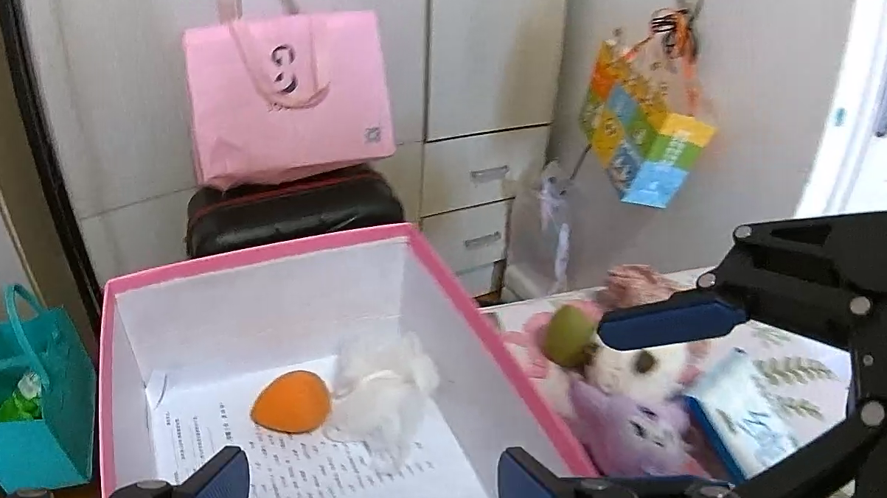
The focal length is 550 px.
Sliding the plush toys toward the sponge? Push it left or right, as the camera sees it?
Answer: Left
Measured horizontally, which is nearer the right border of the photo: the sponge or the plush toys?
Answer: The plush toys
